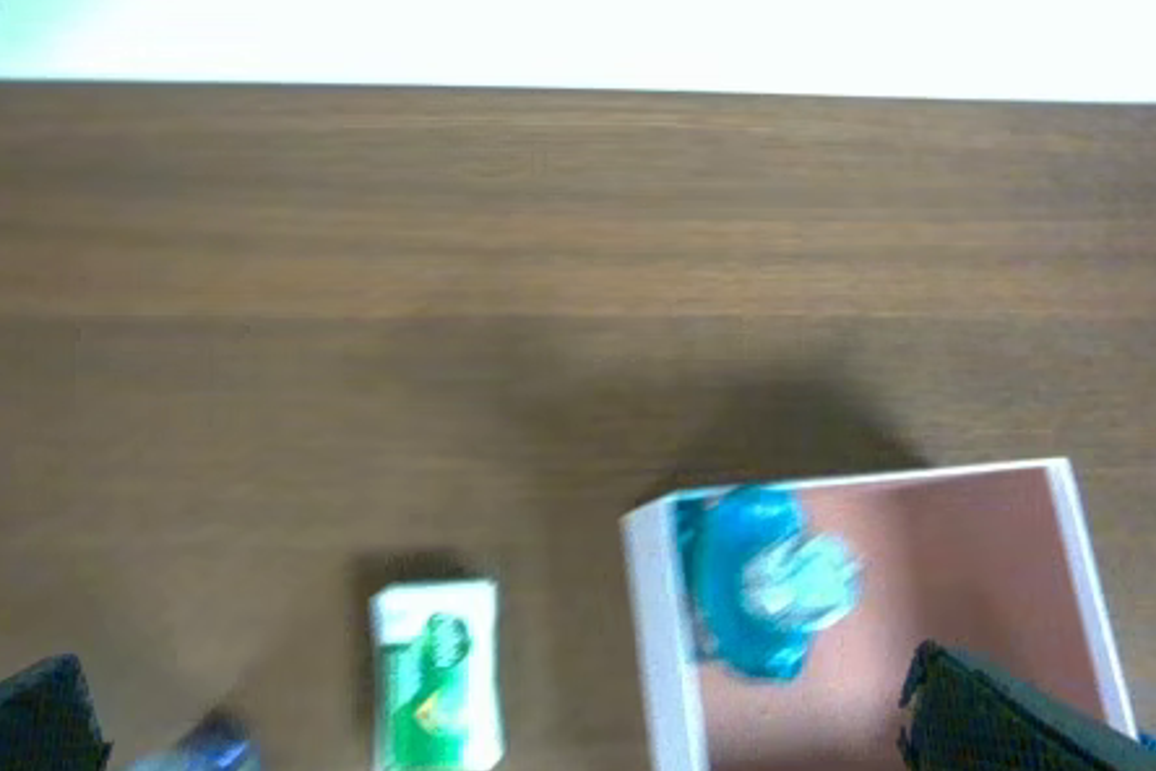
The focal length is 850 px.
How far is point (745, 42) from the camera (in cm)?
49.3
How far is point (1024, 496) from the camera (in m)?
0.416
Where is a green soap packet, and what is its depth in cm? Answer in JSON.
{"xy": [438, 733], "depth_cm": 40.7}
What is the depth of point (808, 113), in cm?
53.6
